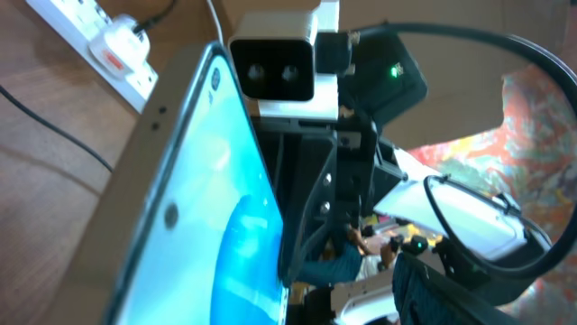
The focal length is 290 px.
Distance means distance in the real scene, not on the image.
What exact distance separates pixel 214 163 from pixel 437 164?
9.196 feet

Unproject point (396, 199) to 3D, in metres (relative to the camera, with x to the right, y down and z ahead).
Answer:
(0.107, 0.036, 0.291)

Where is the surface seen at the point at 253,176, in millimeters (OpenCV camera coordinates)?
(-11, 4, 94)

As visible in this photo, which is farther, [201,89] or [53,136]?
[53,136]

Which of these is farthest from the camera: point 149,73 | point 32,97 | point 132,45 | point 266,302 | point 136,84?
point 149,73

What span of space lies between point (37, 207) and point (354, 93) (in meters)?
0.281

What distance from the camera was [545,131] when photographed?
224.8 centimetres

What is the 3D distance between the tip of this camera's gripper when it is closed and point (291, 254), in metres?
0.031

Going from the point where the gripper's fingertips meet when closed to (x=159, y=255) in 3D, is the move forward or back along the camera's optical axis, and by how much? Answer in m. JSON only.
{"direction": "back", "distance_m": 0.046}

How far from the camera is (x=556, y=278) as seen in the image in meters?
2.921

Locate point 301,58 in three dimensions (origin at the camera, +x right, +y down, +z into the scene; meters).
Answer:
(0.006, -0.050, 0.140)

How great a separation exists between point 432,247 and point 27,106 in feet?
1.668

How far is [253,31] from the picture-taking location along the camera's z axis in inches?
5.36

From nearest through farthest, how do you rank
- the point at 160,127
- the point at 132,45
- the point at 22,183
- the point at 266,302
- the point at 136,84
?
the point at 160,127, the point at 266,302, the point at 22,183, the point at 132,45, the point at 136,84

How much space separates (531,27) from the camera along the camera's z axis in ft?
2.295

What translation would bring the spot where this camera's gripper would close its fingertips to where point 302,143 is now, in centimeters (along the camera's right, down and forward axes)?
(0.8, -4.5, 6.7)

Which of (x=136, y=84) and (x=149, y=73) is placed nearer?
(x=136, y=84)

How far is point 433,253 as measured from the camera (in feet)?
1.394

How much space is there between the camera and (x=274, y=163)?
159 millimetres

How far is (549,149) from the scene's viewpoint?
90.96 inches

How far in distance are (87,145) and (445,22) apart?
2.597ft

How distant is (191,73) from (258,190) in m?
0.047

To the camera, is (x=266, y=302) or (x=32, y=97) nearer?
(x=266, y=302)

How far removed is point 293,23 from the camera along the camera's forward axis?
13.7 centimetres

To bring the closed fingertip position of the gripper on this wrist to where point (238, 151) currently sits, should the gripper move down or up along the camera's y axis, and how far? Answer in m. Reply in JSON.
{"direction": "up", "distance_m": 0.037}

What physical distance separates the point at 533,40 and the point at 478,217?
2.203ft

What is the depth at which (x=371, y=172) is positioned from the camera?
0.188 metres
